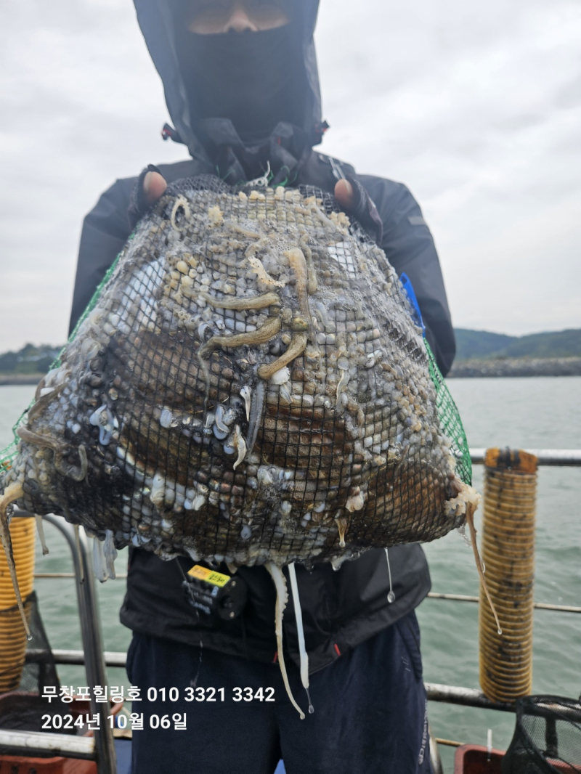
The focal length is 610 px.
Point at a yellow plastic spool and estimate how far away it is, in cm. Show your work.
Position in the image: (507, 574)
Endpoints: (504, 700), (509, 449)
Size in pixels = sqrt((509 - 504)^2 + (700 - 449)^2) = 251 px
Actual size ≈ 40.2 cm
Depth = focal length * actual size / size in pixels = 610 * 40.2 / 251 = 97.7 cm
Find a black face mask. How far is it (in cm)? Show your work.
Position in the image: (244, 78)
Endpoints: (179, 58), (304, 96)
Size in pixels = sqrt((304 - 179)^2 + (96 - 58)^2) = 131 px
Actual size ≈ 17.0 cm
Depth = focal length * actual size / size in pixels = 610 * 17.0 / 131 = 79.2 cm
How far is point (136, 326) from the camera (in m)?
0.570
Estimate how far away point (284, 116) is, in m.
0.820
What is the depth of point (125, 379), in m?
0.559
